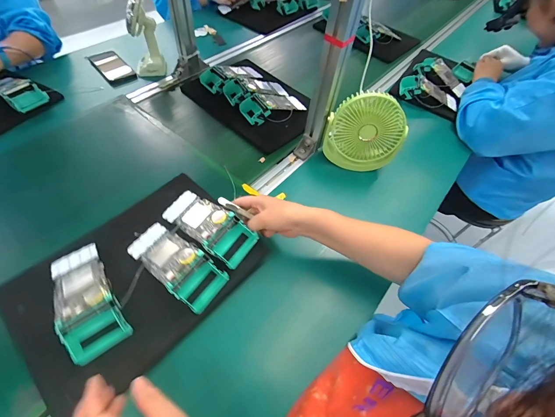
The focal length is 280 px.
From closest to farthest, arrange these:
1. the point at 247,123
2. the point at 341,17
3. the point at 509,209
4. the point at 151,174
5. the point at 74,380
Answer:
the point at 74,380 → the point at 341,17 → the point at 151,174 → the point at 247,123 → the point at 509,209

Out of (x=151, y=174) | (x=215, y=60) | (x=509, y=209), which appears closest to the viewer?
(x=151, y=174)

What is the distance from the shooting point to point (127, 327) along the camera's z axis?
38.4 centimetres

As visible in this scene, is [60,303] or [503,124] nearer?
[60,303]

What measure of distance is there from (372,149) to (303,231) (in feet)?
0.986

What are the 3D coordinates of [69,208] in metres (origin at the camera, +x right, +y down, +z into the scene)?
(-0.435, 0.000, 0.584)

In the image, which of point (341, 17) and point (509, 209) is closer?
point (341, 17)

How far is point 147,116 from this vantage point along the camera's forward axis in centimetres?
68.5

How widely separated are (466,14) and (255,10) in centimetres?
98.4

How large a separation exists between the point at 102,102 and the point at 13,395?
643mm

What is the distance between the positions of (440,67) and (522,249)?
27.35 inches

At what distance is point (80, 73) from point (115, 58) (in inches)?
4.69

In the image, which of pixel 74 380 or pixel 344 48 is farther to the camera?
pixel 344 48

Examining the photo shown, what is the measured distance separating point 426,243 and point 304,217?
0.623 ft

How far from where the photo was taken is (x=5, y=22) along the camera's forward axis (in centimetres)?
78.0

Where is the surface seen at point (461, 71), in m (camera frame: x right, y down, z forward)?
(0.604, -0.448, 0.916)

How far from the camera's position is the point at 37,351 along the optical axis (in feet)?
1.249

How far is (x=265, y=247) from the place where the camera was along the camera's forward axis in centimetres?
51.4

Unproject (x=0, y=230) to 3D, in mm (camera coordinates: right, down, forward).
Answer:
(-527, 41, 531)

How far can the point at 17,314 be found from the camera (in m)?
0.401

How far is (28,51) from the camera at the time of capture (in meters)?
0.752

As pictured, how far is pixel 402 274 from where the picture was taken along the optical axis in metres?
0.427

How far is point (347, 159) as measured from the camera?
64.5 cm
